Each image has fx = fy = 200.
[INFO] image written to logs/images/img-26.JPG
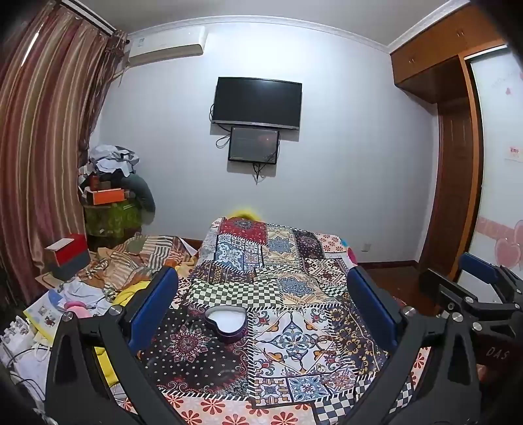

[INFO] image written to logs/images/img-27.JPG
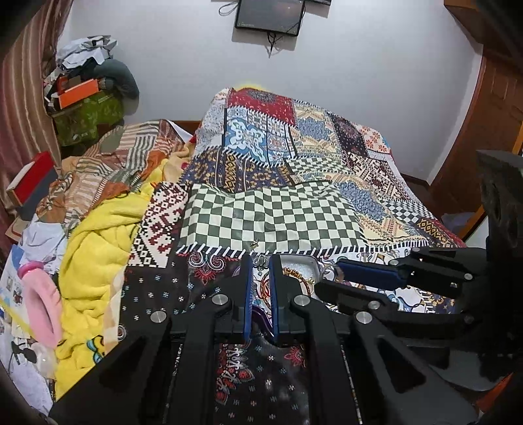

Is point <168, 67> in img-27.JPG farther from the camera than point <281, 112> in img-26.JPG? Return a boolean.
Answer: False
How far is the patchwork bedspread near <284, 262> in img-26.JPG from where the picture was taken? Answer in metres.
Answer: 0.85 m.
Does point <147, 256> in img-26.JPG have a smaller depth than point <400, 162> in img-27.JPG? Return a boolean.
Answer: True
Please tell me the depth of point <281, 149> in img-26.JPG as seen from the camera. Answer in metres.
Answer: 1.64 m.
